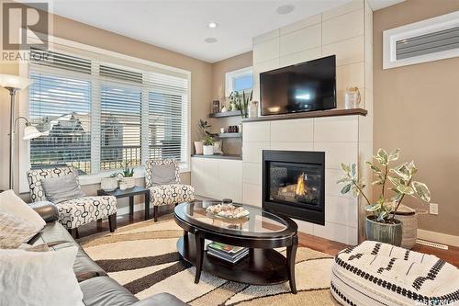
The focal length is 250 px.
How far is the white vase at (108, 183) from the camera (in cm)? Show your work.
Edges: (100, 183), (118, 183)
True span: about 25.7 cm
Span in pixels = 118 - 100 = 18 px
Depth = focal length * true span / span in pixels = 250 * 25.7 / 18 = 356.9 cm
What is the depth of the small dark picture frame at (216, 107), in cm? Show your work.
Edges: (216, 100), (215, 113)
True span: about 28.4 cm
Span in pixels = sqrt((216 - 215)^2 + (113 - 100)^2) = 13 px
Depth = focal length * true span / span in pixels = 250 * 28.4 / 13 = 546.2 cm
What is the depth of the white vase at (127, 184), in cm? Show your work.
Edges: (118, 183), (135, 183)
True span: about 25.2 cm
Span in pixels = 135 - 118 = 17 px
Depth = focal length * true span / span in pixels = 250 * 25.2 / 17 = 370.6 cm
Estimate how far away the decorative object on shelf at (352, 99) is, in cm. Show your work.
Edges: (352, 87), (352, 108)
True span: about 25.4 cm
Span in pixels = 108 - 87 = 21 px
Depth = focal length * true span / span in pixels = 250 * 25.4 / 21 = 302.4 cm
